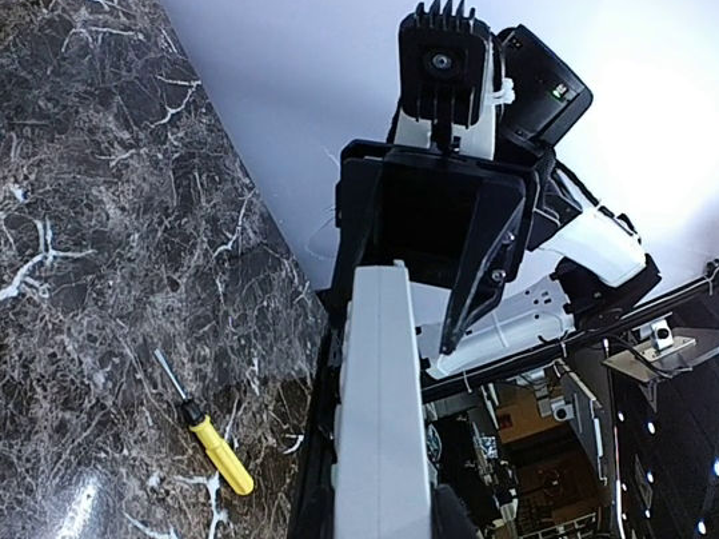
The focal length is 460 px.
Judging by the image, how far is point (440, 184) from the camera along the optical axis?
0.683 feet

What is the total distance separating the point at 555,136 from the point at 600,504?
5.272 m

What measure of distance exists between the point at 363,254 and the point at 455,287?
4.0 cm

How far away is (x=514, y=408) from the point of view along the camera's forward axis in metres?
4.569

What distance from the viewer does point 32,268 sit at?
0.244 meters

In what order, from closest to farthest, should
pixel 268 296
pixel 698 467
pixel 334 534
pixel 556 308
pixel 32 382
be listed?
1. pixel 334 534
2. pixel 32 382
3. pixel 556 308
4. pixel 268 296
5. pixel 698 467

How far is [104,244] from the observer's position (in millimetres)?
319

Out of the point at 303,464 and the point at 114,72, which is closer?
the point at 114,72

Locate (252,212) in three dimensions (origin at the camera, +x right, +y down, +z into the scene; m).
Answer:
(-0.145, -0.076, 0.606)

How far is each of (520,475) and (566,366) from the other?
430.6 cm

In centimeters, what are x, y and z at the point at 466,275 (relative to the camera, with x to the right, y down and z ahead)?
(4.1, 0.2, 17.3)

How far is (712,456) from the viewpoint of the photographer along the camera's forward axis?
3337 mm

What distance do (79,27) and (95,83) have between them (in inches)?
2.63

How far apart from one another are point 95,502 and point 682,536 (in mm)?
5986

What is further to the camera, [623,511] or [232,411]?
[623,511]

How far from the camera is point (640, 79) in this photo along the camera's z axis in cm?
59.7

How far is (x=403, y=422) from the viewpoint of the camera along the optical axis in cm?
10.0

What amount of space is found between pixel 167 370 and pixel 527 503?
509.5cm

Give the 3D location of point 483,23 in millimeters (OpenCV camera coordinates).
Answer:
(48, -95, 155)

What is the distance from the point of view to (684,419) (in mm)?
3861

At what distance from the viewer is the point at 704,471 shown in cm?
345.1

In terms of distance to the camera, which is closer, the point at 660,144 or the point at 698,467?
the point at 660,144

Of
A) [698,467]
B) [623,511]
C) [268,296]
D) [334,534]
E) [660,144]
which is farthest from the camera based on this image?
[623,511]
